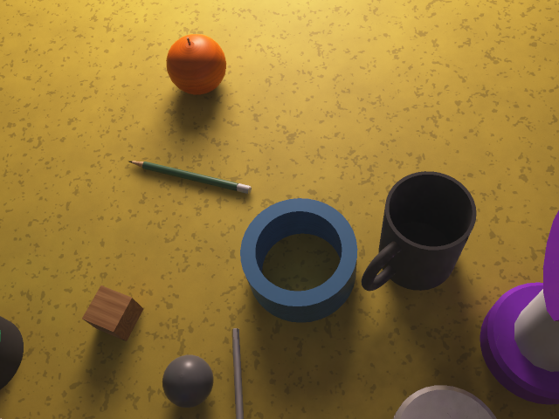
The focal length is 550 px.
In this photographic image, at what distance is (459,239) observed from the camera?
0.43m

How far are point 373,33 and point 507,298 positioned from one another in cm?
35.3

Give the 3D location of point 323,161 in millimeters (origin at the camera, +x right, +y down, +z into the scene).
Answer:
(46, -50, 581)

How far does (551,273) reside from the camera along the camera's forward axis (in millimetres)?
336

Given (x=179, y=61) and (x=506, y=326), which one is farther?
(x=179, y=61)

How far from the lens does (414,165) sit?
1.863 ft

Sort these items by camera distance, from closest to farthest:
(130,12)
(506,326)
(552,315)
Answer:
(552,315)
(506,326)
(130,12)

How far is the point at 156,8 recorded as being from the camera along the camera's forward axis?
71.3 cm

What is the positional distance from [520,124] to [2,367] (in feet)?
1.81

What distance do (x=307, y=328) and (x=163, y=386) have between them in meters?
0.13

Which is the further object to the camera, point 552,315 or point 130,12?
point 130,12

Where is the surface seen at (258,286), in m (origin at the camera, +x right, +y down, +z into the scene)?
(-0.018, 0.066, 0.473)

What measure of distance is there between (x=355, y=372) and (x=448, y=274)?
12.0cm

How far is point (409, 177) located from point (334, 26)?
0.29 metres

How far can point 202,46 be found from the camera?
0.59m

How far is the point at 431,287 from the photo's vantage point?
1.651ft

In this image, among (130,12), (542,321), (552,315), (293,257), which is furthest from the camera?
(130,12)

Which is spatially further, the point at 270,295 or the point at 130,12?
the point at 130,12

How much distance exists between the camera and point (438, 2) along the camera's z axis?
0.67 meters

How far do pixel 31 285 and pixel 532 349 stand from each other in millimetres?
456

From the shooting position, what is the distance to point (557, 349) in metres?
0.39

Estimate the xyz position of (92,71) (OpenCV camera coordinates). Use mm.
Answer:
(-228, -168, 673)

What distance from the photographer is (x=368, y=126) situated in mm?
596
